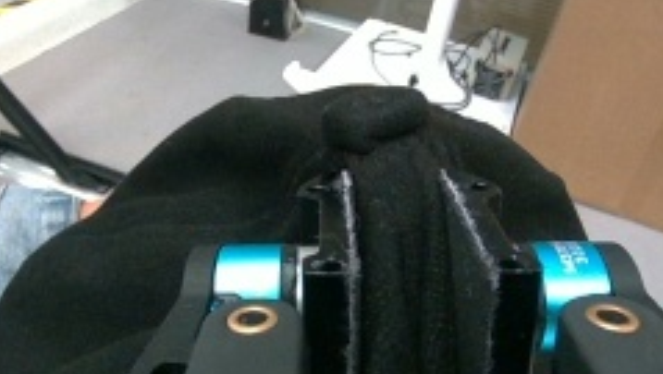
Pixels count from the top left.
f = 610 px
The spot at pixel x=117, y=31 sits 2.36 meters from the camera.
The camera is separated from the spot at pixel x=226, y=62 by 2.28 meters.
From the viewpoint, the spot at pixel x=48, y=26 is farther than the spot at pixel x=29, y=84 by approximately 0.35 meters.
